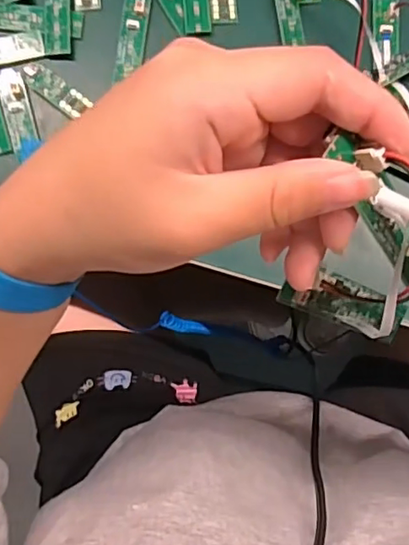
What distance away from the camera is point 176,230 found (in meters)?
0.16

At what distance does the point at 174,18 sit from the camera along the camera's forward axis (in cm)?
39.5

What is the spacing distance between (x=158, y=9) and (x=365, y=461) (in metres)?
0.34

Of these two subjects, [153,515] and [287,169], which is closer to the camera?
[287,169]

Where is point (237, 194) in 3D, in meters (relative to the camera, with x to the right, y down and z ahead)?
(0.010, -0.022, 0.160)

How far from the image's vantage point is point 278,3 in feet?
1.28

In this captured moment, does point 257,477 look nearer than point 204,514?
No

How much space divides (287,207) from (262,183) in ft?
0.03

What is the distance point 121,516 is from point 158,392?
29.7 cm

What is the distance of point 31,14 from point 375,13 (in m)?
0.23

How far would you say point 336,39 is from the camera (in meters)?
0.39

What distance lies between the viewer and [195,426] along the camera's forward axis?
36.0 cm

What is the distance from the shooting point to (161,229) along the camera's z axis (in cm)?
16.4

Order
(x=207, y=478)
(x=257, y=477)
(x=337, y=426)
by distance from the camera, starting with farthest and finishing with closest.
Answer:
(x=337, y=426) → (x=257, y=477) → (x=207, y=478)

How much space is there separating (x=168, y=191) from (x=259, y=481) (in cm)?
21.5

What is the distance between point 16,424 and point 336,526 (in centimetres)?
37.0

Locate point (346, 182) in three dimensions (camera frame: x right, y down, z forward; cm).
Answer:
(4.1, -2.6, 16.2)

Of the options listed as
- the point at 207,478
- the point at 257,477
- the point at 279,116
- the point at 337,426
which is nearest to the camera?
the point at 279,116

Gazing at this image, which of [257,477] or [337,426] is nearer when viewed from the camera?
[257,477]

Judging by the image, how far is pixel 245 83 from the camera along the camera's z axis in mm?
151

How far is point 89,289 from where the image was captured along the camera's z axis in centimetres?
60.7

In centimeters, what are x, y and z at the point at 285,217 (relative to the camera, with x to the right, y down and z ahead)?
(2.4, -1.6, 16.4)

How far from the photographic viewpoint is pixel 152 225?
0.16 meters
